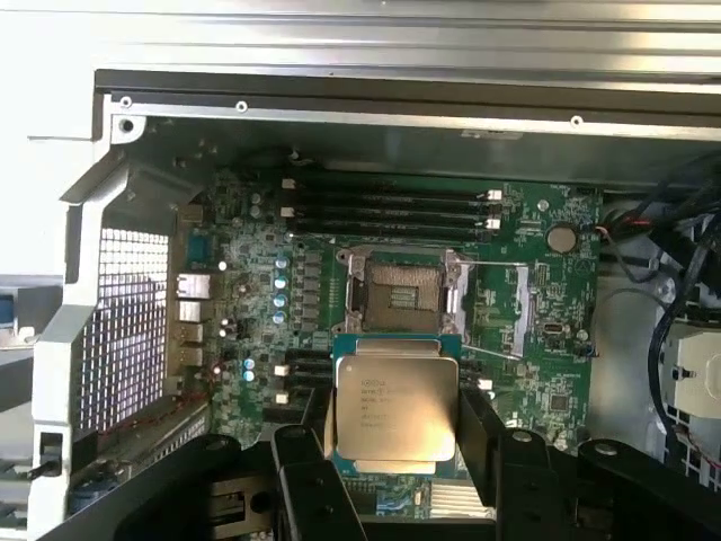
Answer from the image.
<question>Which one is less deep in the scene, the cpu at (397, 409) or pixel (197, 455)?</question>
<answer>It looks like pixel (197, 455) is nearer.</answer>
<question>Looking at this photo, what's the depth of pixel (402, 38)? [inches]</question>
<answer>14 in from the camera.</answer>
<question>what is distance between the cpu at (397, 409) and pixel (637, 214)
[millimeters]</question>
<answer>About 267 mm, straight-line.</answer>
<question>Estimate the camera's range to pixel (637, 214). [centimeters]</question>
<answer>Roughly 31 cm.</answer>
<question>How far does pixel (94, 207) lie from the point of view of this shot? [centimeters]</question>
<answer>21 cm from the camera.</answer>
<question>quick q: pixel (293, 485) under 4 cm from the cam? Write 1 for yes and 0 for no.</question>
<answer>0</answer>
